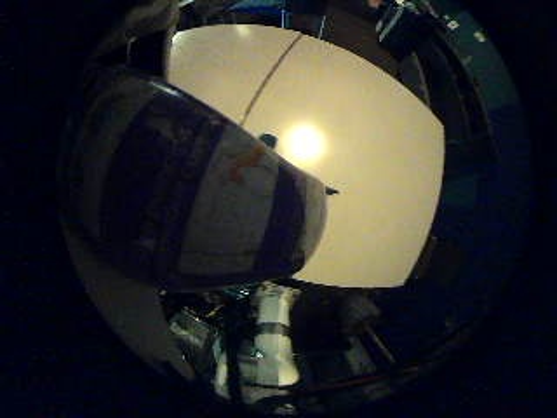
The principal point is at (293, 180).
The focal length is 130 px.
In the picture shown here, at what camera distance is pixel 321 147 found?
0.346 metres

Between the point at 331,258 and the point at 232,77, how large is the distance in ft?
2.119

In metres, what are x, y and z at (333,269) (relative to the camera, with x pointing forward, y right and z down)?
(0.315, 0.107, 0.269)

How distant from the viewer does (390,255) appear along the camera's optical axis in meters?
0.320

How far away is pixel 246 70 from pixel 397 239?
752mm

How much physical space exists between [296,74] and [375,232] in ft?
1.810

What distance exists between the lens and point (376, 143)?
349 mm

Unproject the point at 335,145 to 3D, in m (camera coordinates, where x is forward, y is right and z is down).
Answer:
(0.347, 0.108, -0.080)

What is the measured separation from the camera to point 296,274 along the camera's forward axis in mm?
311

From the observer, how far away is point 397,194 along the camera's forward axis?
0.338 metres

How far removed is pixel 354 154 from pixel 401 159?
176mm

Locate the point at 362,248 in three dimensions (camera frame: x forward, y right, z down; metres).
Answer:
(0.322, 0.195, 0.213)

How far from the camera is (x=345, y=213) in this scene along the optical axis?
33.1 cm

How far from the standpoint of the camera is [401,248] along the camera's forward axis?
322 millimetres

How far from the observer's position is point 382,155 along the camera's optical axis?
1.137ft

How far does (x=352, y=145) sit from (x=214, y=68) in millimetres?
581

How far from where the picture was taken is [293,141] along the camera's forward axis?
34.5cm

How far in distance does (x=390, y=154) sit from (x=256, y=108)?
1.402ft
